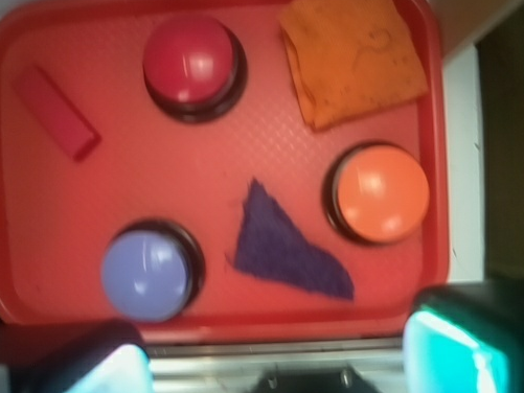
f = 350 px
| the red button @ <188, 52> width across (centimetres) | 7.0 |
